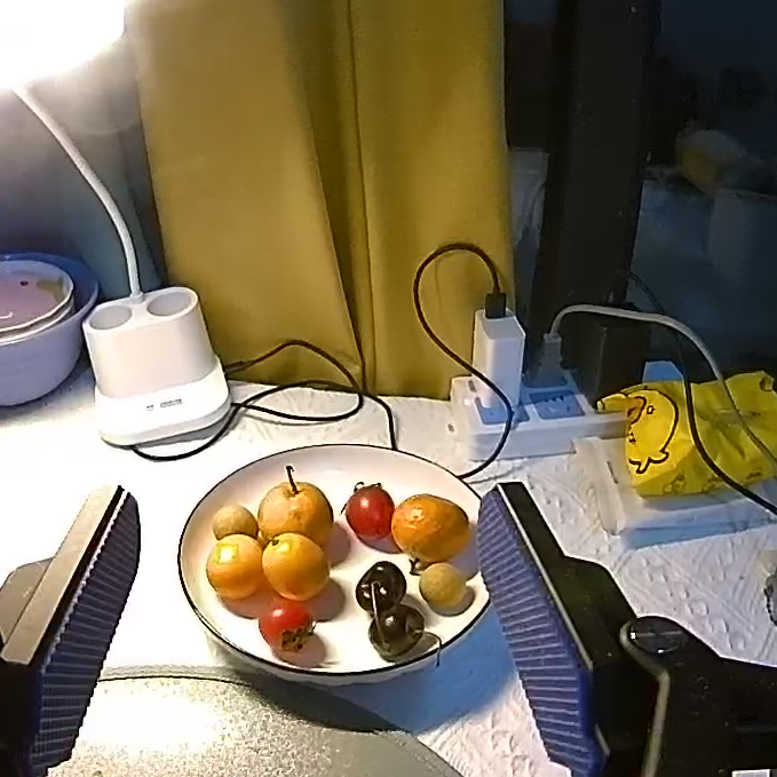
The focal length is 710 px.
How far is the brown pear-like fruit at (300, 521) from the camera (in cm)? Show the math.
Real size ≈ 4.3 cm
Endpoints: (265, 494), (325, 541)
Apparent size = √((325 − 265)² + (541 − 494)²) = 76 px
Distance from the camera = focal length × real size / apparent size = 710 × 4.3 / 76 = 40.2 cm
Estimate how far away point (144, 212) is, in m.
0.54
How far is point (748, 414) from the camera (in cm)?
38.5
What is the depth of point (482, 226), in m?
0.45
